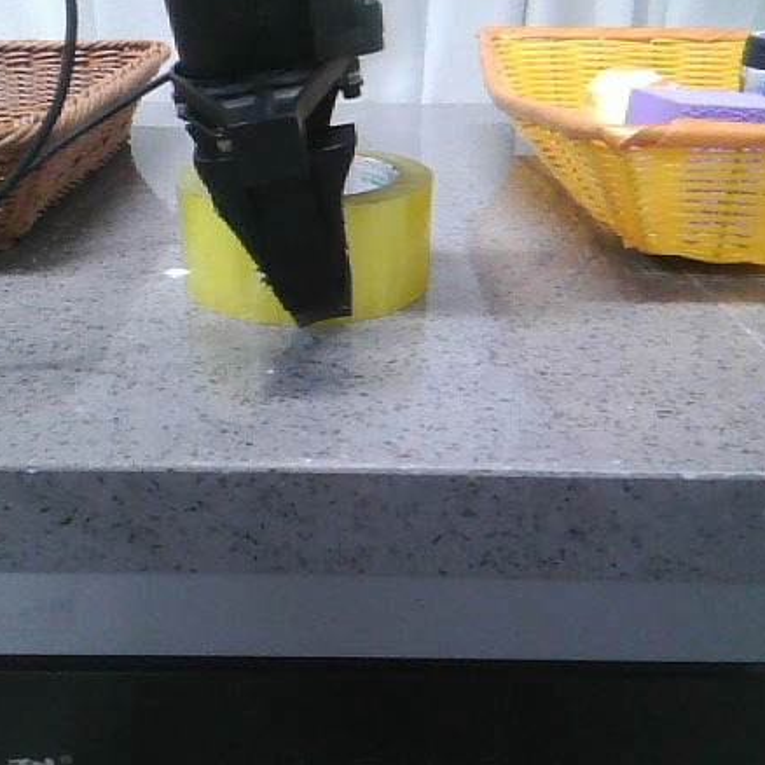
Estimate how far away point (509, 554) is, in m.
0.260
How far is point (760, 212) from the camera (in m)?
0.346
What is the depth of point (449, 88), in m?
0.825
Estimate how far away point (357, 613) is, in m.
0.294
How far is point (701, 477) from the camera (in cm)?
24.8
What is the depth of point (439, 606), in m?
0.292
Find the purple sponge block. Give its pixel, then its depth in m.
(764, 107), 0.533 m
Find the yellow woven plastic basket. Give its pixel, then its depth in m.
(760, 196), 0.341 m
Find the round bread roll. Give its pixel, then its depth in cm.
(606, 91), 58.5 cm
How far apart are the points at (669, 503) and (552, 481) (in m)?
0.035
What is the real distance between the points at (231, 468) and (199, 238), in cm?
12.3
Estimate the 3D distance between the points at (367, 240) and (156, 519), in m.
0.137
